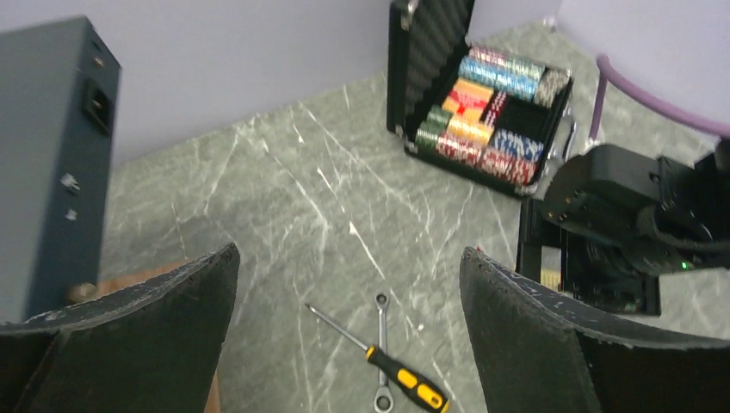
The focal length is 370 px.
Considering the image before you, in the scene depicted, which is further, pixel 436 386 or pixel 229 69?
pixel 229 69

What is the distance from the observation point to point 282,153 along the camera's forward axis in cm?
61.0

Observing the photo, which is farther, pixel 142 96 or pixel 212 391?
pixel 142 96

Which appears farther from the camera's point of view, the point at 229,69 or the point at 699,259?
the point at 229,69

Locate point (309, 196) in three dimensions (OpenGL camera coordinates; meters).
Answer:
(-0.083, 0.019, -0.565)

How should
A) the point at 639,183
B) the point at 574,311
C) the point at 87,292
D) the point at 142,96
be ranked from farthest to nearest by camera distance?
the point at 142,96 → the point at 639,183 → the point at 87,292 → the point at 574,311

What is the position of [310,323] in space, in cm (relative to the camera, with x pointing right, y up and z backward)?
(-6.7, -14.2, -46.3)

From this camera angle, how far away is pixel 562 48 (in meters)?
0.76

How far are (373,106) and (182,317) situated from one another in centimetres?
61.1

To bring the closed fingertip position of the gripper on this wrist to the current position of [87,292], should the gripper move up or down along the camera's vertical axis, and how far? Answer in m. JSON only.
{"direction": "down", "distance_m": 0.022}

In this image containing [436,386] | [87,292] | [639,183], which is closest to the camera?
[87,292]

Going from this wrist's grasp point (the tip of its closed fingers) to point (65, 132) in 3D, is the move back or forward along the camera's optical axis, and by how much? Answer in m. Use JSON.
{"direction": "forward", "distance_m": 0.048}

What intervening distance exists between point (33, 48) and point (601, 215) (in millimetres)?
398

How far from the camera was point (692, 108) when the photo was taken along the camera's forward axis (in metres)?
0.67

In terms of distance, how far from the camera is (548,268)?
15.57 inches

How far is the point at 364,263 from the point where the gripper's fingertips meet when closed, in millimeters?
361

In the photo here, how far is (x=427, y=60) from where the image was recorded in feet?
1.86

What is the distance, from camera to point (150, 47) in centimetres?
50.1

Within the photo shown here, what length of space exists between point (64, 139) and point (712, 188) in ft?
1.30

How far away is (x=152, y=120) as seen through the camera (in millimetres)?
581

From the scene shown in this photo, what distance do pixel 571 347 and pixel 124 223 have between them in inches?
24.09

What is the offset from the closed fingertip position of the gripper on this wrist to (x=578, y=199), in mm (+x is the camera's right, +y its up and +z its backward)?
(159, 24, -114)

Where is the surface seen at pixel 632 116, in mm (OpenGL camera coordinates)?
(479, 165, -656)

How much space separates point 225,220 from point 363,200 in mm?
206

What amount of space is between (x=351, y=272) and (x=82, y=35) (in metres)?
0.37

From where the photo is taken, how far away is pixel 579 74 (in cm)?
71.7

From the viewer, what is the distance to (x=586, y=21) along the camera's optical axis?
30.58 inches
